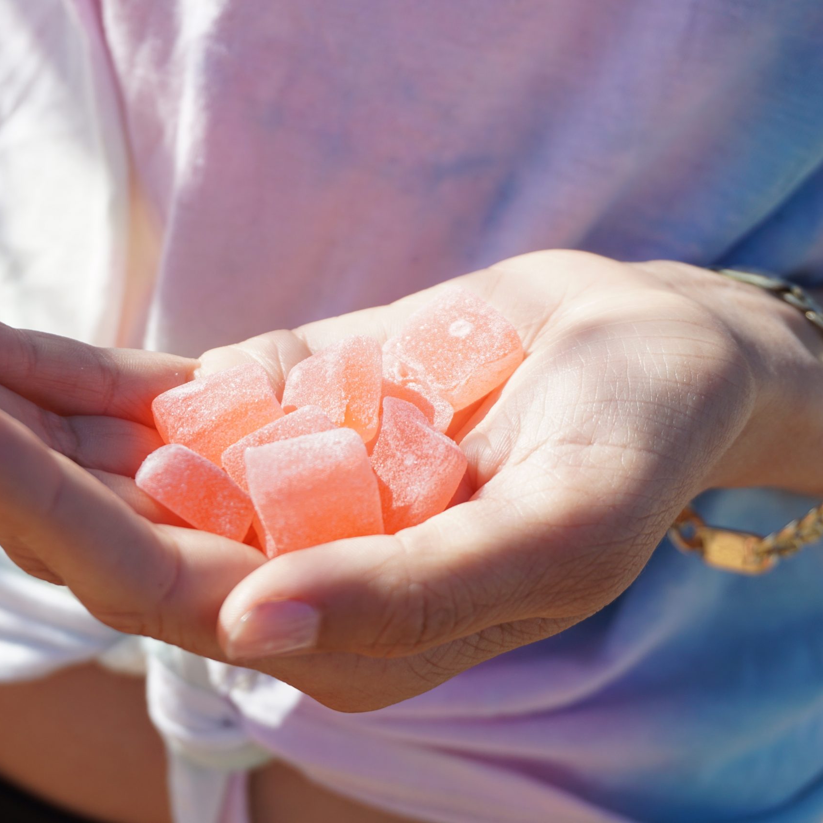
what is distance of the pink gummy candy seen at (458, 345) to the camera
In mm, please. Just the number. 164
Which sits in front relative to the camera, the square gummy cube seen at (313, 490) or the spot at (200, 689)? square gummy cube seen at (313, 490)
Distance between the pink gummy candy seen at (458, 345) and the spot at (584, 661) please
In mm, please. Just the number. 59
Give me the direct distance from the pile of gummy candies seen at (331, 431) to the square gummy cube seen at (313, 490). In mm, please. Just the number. 14
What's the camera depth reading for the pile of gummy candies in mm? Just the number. 158
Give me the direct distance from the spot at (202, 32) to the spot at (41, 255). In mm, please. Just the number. 48
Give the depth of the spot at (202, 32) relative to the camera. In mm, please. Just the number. 169
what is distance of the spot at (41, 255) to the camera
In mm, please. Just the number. 189
